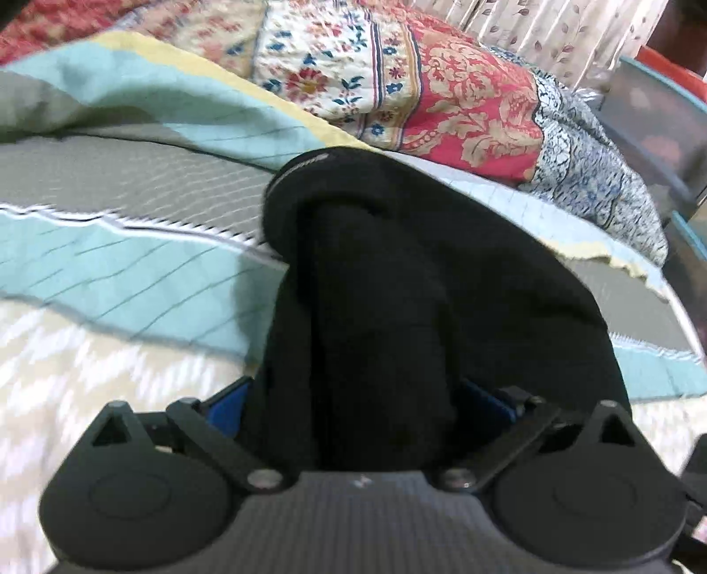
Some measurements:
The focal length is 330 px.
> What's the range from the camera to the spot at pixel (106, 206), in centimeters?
18.9 centimeters
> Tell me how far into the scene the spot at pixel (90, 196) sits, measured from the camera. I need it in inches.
7.4 inches
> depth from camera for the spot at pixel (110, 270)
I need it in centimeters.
16.5 centimeters
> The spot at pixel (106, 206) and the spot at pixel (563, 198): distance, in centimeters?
62.2 centimeters
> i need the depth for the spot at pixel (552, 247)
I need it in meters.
0.359 meters
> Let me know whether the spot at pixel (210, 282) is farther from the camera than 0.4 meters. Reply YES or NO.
NO
